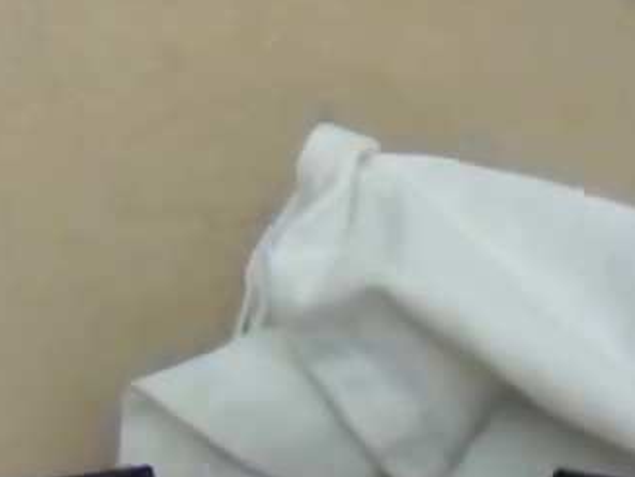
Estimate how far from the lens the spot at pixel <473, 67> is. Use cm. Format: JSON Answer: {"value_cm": 29.0}
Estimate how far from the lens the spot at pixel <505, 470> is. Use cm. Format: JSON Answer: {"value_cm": 13.7}
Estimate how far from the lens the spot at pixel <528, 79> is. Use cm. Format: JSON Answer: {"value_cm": 29.5}
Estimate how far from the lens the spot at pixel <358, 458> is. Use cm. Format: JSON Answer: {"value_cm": 15.8}
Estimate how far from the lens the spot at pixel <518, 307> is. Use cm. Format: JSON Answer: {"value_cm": 13.1}
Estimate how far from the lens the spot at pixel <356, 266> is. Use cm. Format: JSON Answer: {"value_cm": 14.5}
